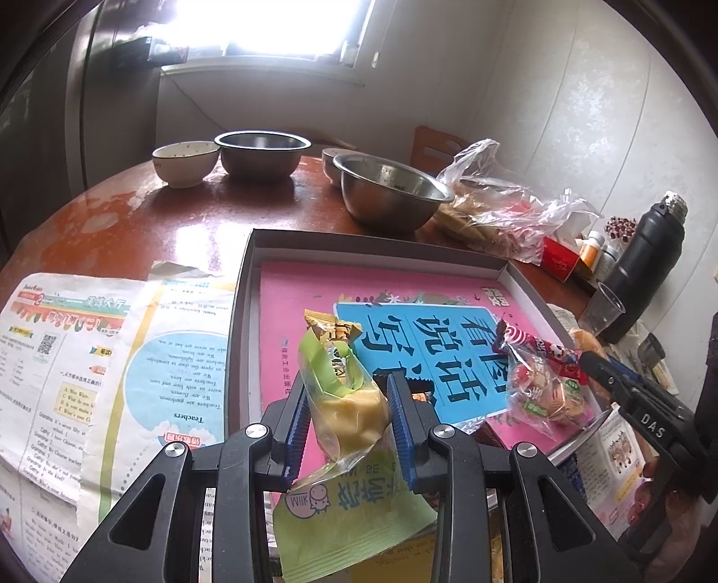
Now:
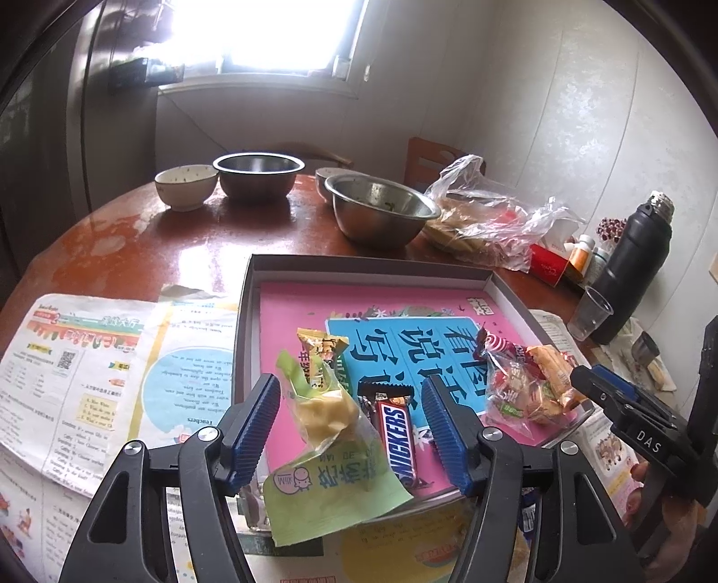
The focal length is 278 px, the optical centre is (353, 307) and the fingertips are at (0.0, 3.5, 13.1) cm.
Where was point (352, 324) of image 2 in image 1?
[363, 310]
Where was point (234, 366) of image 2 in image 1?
[229, 353]
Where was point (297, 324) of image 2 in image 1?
[303, 307]
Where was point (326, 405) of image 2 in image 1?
[359, 407]
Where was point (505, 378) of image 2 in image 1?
[529, 373]
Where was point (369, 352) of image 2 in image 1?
[383, 341]
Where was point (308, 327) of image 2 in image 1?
[316, 310]
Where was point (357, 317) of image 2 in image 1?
[368, 302]
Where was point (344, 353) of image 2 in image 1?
[355, 341]
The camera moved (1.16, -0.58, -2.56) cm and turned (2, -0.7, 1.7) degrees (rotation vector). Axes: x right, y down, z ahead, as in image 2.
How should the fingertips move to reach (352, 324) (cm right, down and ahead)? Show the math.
Match in image 1: (363, 310)
Lens distortion: small
With the camera's turn undone = (363, 310) rotated by (-2, 0.7, -1.7) degrees = (367, 319)
Parallax in x = 367 - 352 = 15 px
Pixels from centre = 367 - 353 = 14 px
Depth = (focal length * move right - pixels from centre * move ahead) / parallax = (278 * 1.16 - 14 * (-2.56)) / 15 = (322.48 - (-35.84)) / 15 = 358.32 / 15 = 23.9 cm
Right of the camera = (x - centre x) * depth / focal length = (352 - 353) * 23.9 / 278 = -0.1 cm
Down from the camera = (y - centre y) * depth / focal length = (324 - 307) * 23.9 / 278 = 1.5 cm
From the fingertips = (right, down, depth) - fingertips = (-0.1, 1.5, 23.9) - (0.0, 3.5, 13.1) = (-0.1, -2.0, 10.8) cm
Between the fingers? no
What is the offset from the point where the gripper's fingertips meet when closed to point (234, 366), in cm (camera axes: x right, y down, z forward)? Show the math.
Match in image 1: (229, 353)
Lens distortion: small
With the camera's turn undone = (229, 353) rotated by (-2, 0.7, -1.7) degrees = (234, 366)
Parallax in x = 234 - 234 = 0 px, too small to triangulate
Depth by eye ≈ 15.2 cm
Right of the camera ≈ -7.1 cm
Down from the camera ≈ 3.5 cm
From the fingertips = (right, down, depth) - fingertips = (-7.1, 3.5, 15.2) - (0.0, 3.5, 13.1) = (-7.1, 0.0, 2.1) cm
Between the fingers? no
